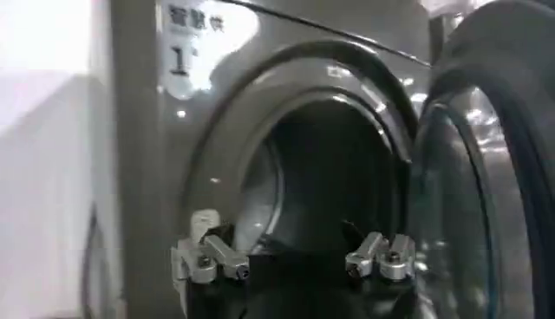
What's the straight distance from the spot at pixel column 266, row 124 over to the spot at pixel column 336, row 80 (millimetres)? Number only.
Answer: 155
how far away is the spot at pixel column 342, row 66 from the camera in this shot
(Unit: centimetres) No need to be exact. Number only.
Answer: 48
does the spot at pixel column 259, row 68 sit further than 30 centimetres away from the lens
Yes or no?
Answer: Yes.
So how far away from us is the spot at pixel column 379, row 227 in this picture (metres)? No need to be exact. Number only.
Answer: 0.56
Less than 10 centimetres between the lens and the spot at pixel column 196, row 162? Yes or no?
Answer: No.
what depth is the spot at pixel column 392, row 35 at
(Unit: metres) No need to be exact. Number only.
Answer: 0.57
